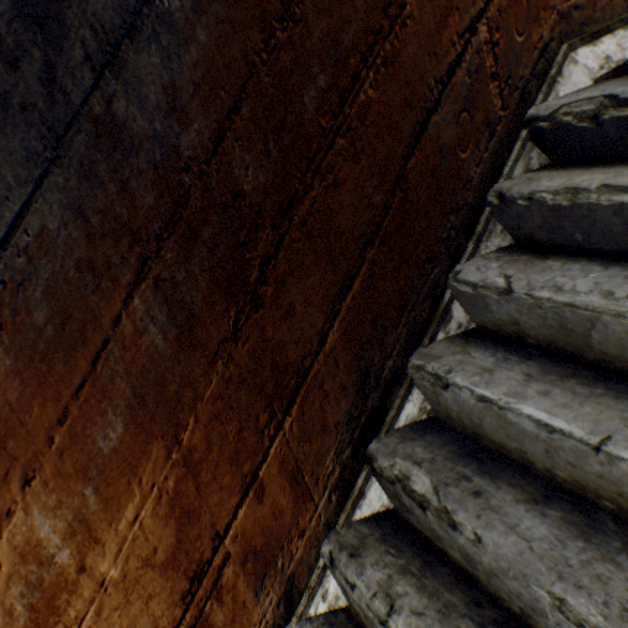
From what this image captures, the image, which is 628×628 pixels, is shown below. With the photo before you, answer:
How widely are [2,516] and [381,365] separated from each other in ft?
3.36

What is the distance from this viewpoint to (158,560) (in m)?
1.21

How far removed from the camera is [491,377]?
4.33ft

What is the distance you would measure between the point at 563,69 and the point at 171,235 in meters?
1.49

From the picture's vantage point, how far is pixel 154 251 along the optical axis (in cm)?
102

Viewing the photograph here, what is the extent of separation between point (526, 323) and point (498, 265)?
0.67ft

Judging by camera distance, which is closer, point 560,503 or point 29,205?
point 29,205

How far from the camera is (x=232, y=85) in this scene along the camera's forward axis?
1.03 meters

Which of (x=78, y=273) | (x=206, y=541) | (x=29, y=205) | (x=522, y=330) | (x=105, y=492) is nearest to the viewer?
(x=29, y=205)

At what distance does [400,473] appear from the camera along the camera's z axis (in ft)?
4.57

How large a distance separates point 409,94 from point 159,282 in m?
0.88

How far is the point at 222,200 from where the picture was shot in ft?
3.55

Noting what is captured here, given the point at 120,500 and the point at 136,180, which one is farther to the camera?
the point at 120,500

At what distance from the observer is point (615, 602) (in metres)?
0.97

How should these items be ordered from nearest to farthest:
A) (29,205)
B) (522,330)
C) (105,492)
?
(29,205) → (105,492) → (522,330)

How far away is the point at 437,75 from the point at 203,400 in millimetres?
1138

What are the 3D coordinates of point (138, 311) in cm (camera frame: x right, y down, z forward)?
(-40, -1, 104)

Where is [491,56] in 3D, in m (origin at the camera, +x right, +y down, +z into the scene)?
(0.56, -0.82, 1.45)

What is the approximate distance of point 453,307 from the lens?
156cm

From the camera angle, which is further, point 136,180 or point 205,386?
point 205,386

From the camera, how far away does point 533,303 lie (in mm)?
1311

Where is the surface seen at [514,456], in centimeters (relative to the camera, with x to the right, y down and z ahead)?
(52, 36, 131)

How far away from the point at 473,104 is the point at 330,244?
68 cm
